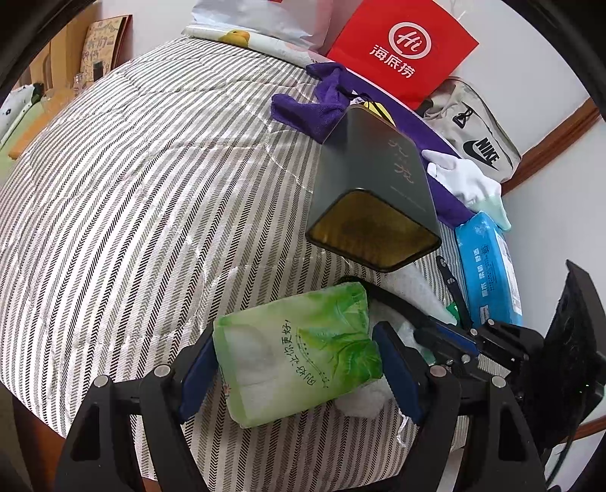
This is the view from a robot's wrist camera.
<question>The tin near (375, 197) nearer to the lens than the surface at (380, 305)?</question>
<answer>yep</answer>
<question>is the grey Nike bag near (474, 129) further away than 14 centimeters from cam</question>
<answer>yep</answer>
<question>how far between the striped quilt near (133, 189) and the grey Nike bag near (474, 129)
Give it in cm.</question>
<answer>approximately 61.6 centimeters</answer>
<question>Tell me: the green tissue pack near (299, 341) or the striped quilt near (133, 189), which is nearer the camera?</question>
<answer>the green tissue pack</answer>
